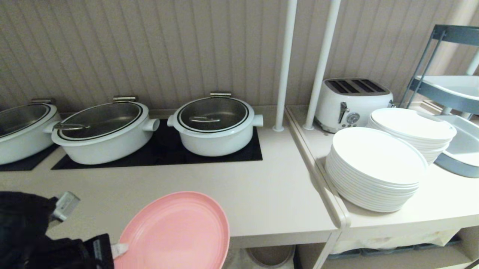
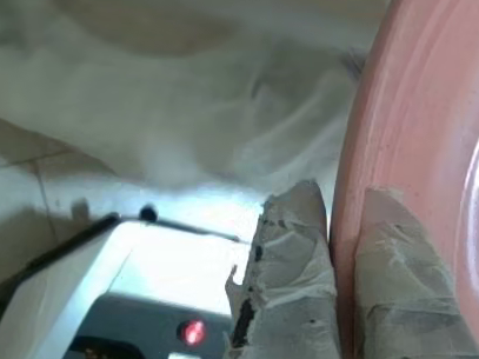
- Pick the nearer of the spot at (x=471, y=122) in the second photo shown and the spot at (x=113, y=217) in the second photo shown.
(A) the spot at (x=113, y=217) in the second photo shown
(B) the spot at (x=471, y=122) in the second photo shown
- (B)
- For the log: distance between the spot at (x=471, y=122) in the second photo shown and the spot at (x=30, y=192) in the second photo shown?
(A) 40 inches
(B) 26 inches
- (A)
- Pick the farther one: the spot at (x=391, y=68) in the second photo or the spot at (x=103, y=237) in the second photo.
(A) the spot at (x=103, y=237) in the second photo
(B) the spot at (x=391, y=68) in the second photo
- (A)
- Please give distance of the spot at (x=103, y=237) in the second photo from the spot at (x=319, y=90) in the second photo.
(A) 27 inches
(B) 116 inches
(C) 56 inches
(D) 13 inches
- (D)
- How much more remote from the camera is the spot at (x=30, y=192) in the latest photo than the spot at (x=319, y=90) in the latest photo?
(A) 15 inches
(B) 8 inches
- (A)
